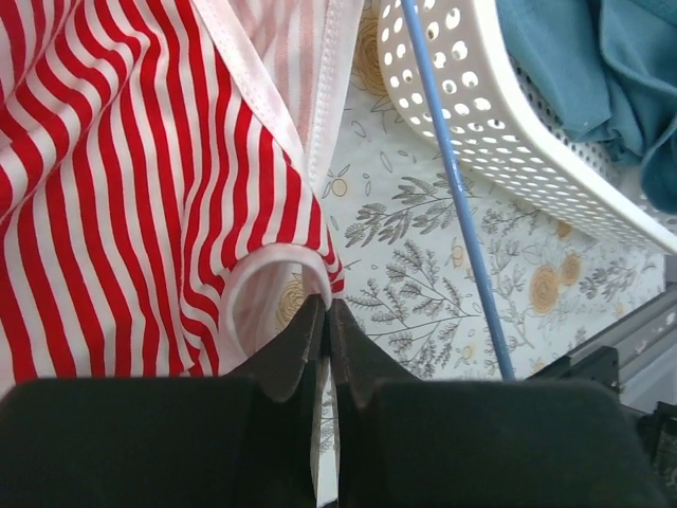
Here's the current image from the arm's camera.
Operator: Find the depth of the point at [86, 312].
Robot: It's roughly 5.9 inches from the lens.
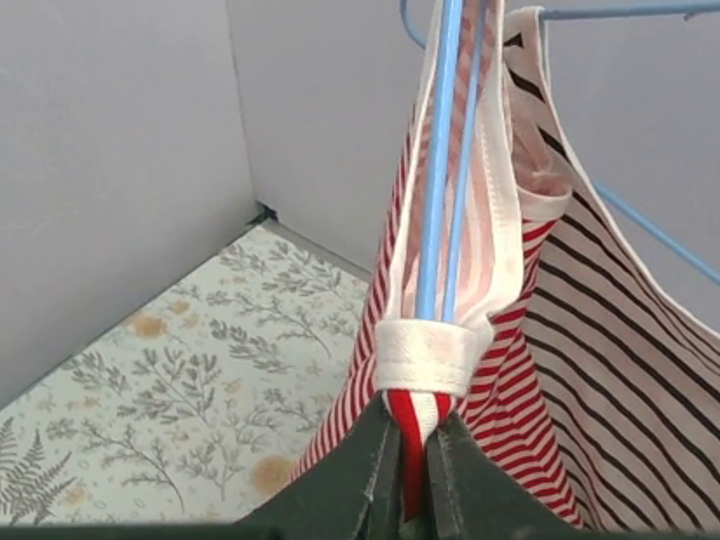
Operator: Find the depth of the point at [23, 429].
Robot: It's roughly 24.7 inches from the lens.
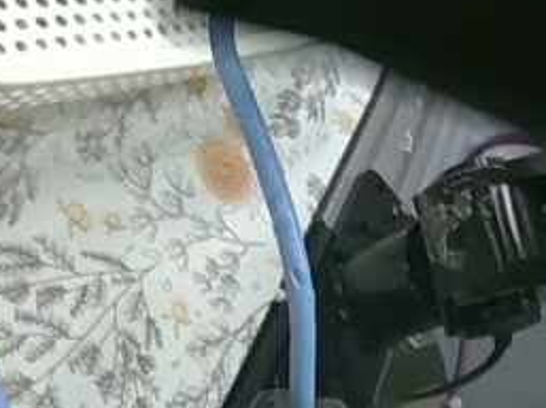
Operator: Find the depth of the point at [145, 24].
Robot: It's roughly 18.5 inches from the lens.
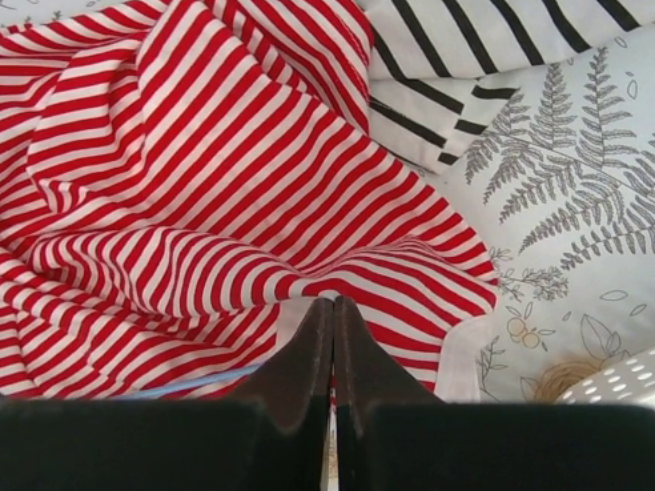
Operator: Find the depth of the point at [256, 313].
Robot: It's roughly 10.0 inches from the lens.
